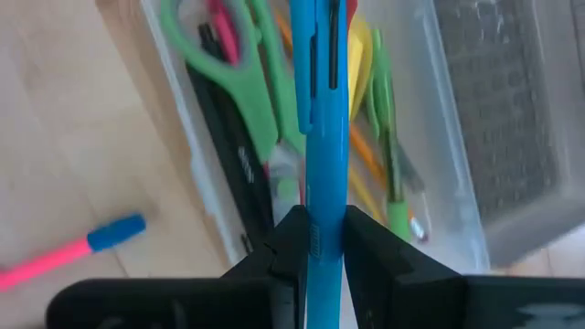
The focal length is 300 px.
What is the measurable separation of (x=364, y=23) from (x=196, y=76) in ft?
0.31

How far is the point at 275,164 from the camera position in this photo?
0.15 meters

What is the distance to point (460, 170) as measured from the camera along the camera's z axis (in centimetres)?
16.4

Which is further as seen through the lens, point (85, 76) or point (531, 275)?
point (531, 275)

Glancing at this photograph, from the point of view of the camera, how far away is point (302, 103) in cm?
9.1

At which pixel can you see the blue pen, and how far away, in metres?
(322, 197), 0.096 metres

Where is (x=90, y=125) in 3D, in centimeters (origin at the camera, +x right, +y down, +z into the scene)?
(-10.0, -2.0, 14.5)

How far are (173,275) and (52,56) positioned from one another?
0.403ft

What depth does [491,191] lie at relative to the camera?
215 mm

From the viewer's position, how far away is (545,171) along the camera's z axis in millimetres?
228

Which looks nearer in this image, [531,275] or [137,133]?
[137,133]

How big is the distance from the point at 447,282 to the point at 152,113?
152 mm

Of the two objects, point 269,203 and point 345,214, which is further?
point 269,203

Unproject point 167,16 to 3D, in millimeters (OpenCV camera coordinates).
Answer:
(-53, -62, 123)

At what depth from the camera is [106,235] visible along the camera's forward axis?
14.2 cm

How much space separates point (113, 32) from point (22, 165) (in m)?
0.08

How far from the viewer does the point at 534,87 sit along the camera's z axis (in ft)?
0.72

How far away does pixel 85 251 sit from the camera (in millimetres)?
142
